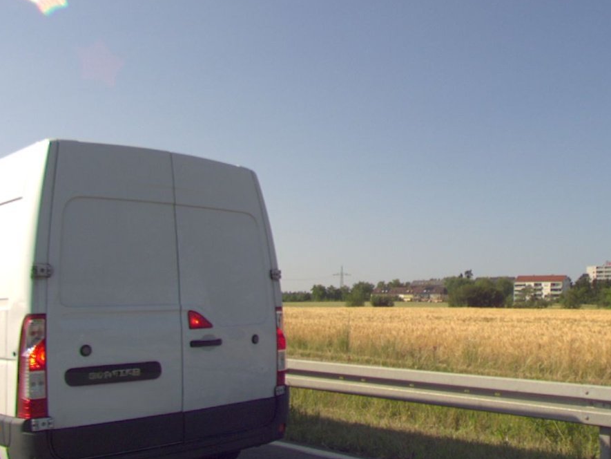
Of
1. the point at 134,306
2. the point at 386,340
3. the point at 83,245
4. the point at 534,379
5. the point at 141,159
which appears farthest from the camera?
the point at 534,379

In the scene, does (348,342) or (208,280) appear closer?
(208,280)

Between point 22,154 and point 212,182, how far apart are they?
1858 mm

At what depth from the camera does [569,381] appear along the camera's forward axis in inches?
206

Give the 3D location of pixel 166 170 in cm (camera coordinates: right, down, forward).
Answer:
(-64, -26, 336)

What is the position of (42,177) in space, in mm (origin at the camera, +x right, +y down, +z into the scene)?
(-1553, -292, 4383)

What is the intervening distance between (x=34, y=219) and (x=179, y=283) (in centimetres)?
148

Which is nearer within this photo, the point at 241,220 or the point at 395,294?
the point at 241,220

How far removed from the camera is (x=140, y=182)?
337cm

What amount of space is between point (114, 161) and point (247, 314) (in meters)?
1.02

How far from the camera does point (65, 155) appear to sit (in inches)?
165

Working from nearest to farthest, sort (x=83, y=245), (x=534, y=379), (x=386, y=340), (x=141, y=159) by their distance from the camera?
(x=141, y=159) < (x=83, y=245) < (x=386, y=340) < (x=534, y=379)

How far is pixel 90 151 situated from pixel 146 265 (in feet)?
3.30

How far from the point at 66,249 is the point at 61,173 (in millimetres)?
464

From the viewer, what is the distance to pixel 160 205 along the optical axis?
3.33 metres

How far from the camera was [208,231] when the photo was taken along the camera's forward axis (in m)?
3.46

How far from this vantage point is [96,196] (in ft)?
12.5

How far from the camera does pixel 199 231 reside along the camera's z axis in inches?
135

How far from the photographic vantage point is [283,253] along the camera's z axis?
3694 millimetres

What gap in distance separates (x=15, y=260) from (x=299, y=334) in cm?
191

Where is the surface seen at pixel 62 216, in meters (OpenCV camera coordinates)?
(-1.33, -0.06, 4.05)

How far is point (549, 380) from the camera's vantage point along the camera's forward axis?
5.36m
